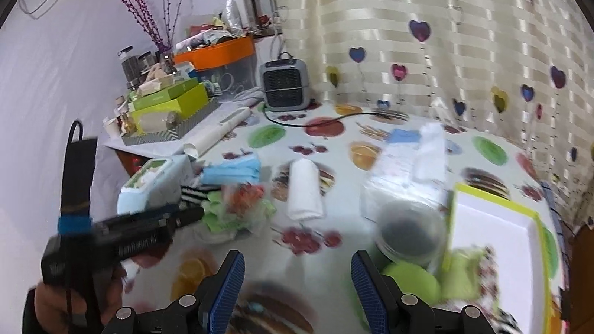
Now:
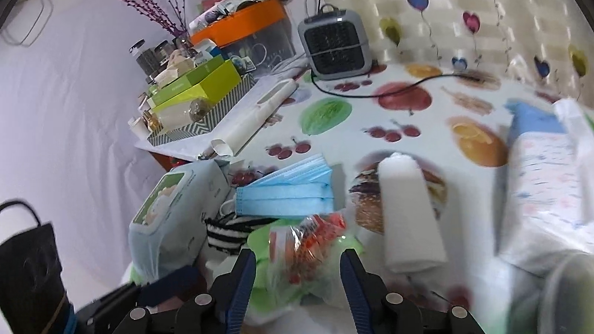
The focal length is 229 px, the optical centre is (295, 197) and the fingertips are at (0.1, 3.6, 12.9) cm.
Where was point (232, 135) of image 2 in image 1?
[198, 143]
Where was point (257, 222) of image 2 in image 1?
[213, 190]
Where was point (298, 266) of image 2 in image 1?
[236, 206]
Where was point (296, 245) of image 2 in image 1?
[236, 192]
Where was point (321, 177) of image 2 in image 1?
[254, 165]
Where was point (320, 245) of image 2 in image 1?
[249, 198]
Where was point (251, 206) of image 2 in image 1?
[211, 179]
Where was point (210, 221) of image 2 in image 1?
[184, 187]
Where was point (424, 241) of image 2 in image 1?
[308, 201]
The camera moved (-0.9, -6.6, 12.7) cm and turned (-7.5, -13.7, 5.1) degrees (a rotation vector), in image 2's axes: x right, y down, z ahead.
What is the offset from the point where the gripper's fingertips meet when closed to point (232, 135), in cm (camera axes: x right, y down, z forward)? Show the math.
Match in image 1: (198, 143)
Lens distortion: too large to triangulate
Depth by eye: about 32.1 cm
Right of the camera: about -9.3 cm
Down from the camera: about -9.1 cm
From the fingertips = (right, down, depth) - fingertips = (-9.3, -9.1, 32.1) - (0.1, 3.6, 12.9) = (-9.4, -12.7, 19.2) cm
Between the fingers? no
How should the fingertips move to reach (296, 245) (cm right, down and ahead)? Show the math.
Match in image 1: (236, 192)
Lens distortion: small
Corrected for the turn = (236, 192) rotated by (7.5, 13.7, -5.1) degrees = (290, 165)
Disparity in y = 165 - 245 = -80 px
Pixels from centre = 165 - 197 = -32 px
Depth = (focal length * move down - pixels from centre * move ahead) / disparity = (229 * (-6.6) - (-32) * 12.7) / (-80) = (-1511.4 - (-406.4)) / (-80) = -1105 / (-80) = 13.8 cm
Right of the camera = (x - centre x) * depth / focal length = (296 - 295) * 13.8 / 229 = 0.1 cm
Down from the camera = (y - centre y) * depth / focal length = (245 - 197) * 13.8 / 229 = 2.9 cm
From the fingertips = (right, down, depth) - fingertips = (0.1, 2.9, 13.8) - (0.1, 3.6, 12.9) = (0.0, -0.7, 0.9) cm
Between the fingers? maybe
